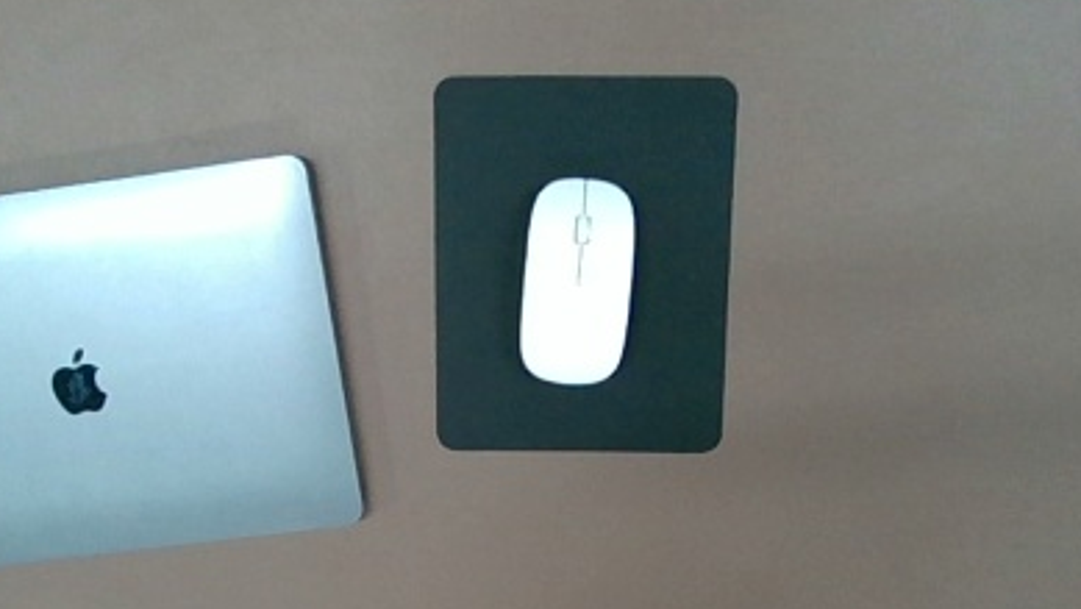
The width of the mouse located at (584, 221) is 5.7 centimeters.
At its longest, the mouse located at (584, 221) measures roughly 11.2 centimeters.
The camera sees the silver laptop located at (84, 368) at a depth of 61.4 centimeters.
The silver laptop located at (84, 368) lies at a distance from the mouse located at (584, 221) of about 29.5 centimeters.
